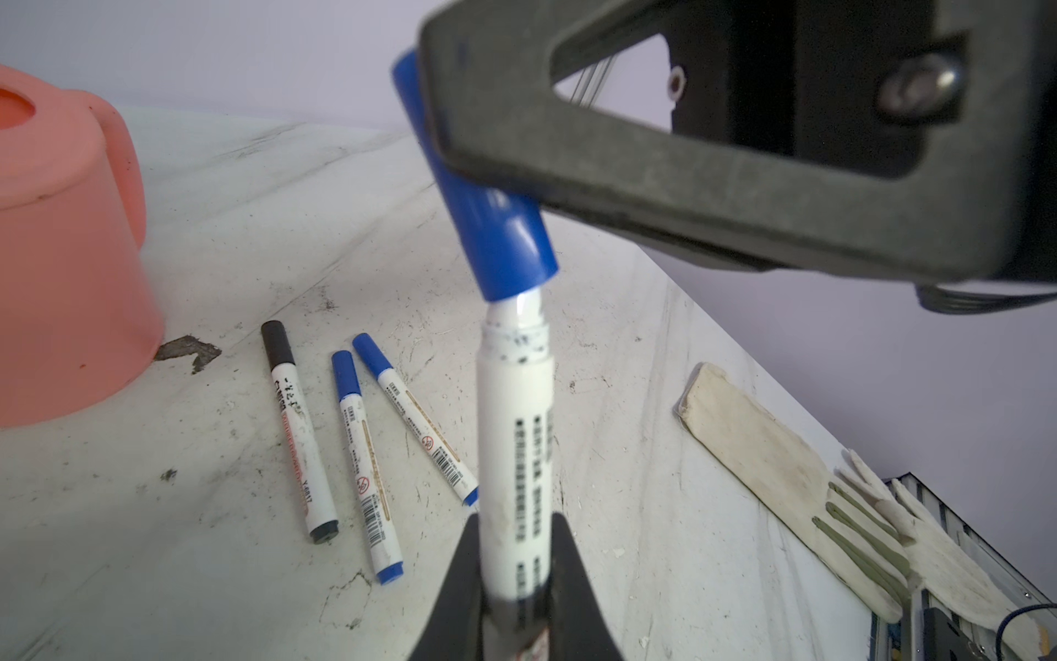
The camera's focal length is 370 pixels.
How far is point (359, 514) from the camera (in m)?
0.213
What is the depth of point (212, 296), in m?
0.257
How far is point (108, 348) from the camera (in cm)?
18.4
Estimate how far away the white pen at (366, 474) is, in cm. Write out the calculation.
Actual span: about 13.7 cm
Endpoints: (337, 352), (392, 581)
Span in pixels = sqrt((392 - 337)^2 + (581 - 352)^2) = 236 px
Distance from the camera = focal length * actual span / span in pixels = 370 * 13.7 / 236 = 21.5 cm
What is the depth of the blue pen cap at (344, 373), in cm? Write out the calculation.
Actual span: about 3.1 cm
Endpoints: (339, 351), (349, 394)
Span in pixels = sqrt((349 - 339)^2 + (394 - 351)^2) = 44 px
Distance from the camera = focal length * actual span / span in pixels = 370 * 3.1 / 44 = 26.1 cm
